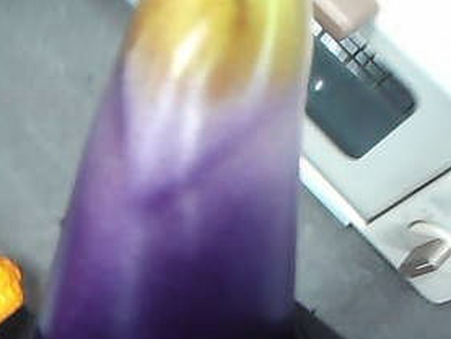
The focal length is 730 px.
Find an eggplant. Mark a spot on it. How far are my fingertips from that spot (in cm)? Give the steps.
Where the fingertips would meet: pixel (158, 329), depth ≈ 12.3 cm
Eggplant: pixel (181, 253), depth ≈ 8.9 cm
Ahead = object depth − fingertip depth = 8.9 − 12.3 = -3.4 cm
Right of the fingertips ≈ 0.2 cm
Down from the fingertips ≈ -1.7 cm
Distance = √(ahead² + right² + down²) = √((-3.4)² + 0.2² + (-1.7)²) = 3.8 cm
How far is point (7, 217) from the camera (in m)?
0.463
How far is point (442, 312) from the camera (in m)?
0.490
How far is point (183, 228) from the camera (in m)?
0.089
